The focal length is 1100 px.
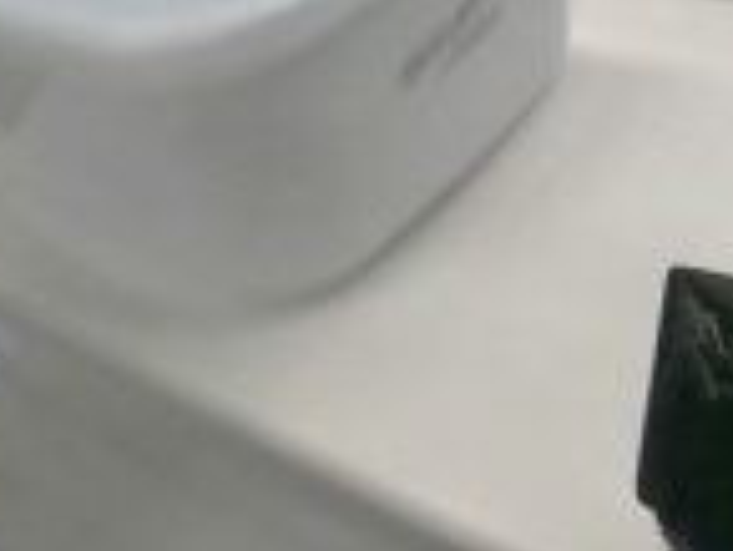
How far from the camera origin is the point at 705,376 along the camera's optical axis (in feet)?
0.31

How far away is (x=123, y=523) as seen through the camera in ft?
1.34

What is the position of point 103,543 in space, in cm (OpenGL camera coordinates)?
(-9.9, -10.1, -40.3)

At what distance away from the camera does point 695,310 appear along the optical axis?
97 millimetres

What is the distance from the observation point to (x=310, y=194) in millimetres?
213

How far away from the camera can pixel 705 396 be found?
9.4 centimetres

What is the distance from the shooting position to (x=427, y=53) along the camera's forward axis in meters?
0.22

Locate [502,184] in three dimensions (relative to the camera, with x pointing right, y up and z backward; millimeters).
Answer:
(29, 20, -252)

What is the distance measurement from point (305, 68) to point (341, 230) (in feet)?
0.12

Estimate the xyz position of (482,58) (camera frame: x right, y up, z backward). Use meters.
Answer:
(0.023, 0.045, -0.236)

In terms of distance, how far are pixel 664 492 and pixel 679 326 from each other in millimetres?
15

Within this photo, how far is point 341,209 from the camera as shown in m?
0.22

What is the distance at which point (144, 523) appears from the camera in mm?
406

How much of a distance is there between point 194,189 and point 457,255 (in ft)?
0.20

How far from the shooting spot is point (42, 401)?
0.46m
